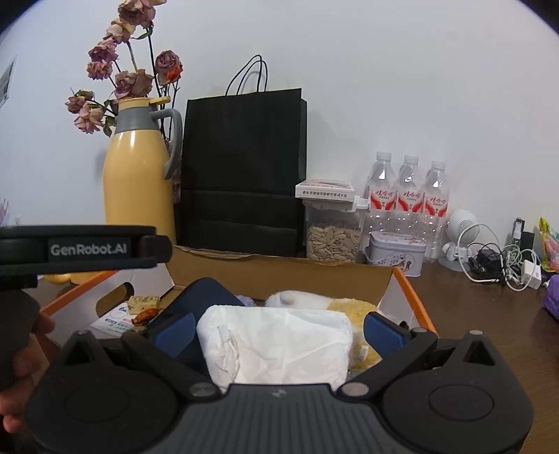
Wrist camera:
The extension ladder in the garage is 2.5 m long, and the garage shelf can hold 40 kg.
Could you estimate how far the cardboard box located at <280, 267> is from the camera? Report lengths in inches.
The depth of the cardboard box located at <280, 267> is 12.5 inches.

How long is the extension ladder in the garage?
The extension ladder is 2.5 m long.

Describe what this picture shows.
A black gripper with blue tips is in front of an open box of assorted items on a dark wooden table, with more household things standing behind it.

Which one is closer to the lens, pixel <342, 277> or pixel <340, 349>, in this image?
Of pixel <342, 277> and pixel <340, 349>, the one in front from the camera's view is pixel <340, 349>.

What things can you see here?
Open box, white pack, yellow plush toy, yellow jug, dried flowers, black paper bag, clear container, water bottles, cables

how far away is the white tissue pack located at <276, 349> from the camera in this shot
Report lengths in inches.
The white tissue pack located at <276, 349> lies at roughly 6.5 inches from the camera.

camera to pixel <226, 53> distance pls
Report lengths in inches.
The distance between the lens and pixel <226, 53> is 19.3 inches.

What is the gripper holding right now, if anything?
Nothing, it looks empty

